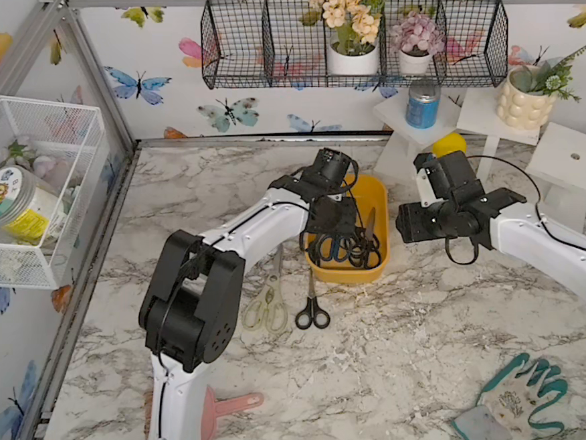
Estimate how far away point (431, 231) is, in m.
0.837
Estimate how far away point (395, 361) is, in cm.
89.6
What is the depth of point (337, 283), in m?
0.995
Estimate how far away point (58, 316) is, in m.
0.996
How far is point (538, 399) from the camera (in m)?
0.832
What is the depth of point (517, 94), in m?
0.887
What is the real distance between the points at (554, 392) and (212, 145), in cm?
91.2
